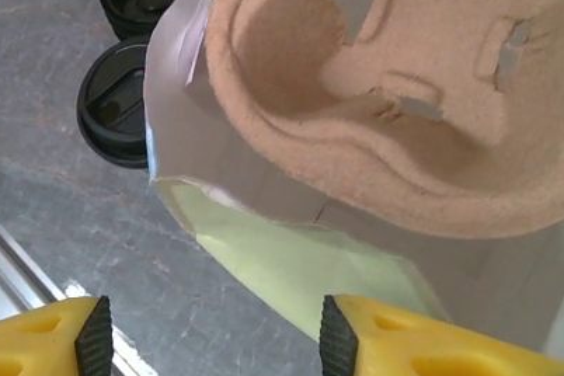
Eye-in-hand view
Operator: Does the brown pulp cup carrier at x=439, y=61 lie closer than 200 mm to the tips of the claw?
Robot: Yes
